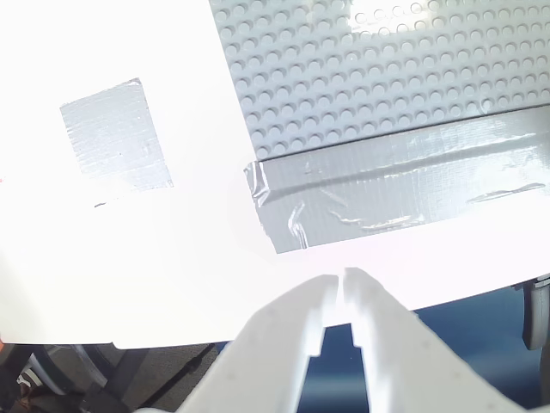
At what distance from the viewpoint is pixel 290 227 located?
24.7 cm

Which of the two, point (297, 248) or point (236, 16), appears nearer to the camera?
point (236, 16)

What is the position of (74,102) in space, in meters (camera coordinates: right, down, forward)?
(-0.113, -0.043, 0.218)

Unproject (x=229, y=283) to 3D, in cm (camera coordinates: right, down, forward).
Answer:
(-3.5, 5.6, 26.3)

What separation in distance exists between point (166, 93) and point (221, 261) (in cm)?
9.9

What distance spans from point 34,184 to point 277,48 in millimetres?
162

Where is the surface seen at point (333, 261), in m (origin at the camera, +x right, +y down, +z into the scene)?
(0.024, 0.042, 0.255)

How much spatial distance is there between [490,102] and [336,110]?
8.0 centimetres

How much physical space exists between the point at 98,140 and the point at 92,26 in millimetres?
62

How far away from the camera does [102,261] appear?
0.854 feet

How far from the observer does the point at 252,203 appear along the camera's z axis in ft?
0.792

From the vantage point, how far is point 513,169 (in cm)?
23.0

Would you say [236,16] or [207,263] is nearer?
[236,16]

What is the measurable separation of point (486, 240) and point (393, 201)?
0.214 ft

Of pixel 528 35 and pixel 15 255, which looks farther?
pixel 15 255

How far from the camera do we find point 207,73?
0.213 metres

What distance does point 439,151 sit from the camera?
0.744ft

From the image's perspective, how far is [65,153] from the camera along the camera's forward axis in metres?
0.231

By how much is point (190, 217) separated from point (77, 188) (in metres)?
0.069

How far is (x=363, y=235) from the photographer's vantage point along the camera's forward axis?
0.248m

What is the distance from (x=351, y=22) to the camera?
0.203 meters
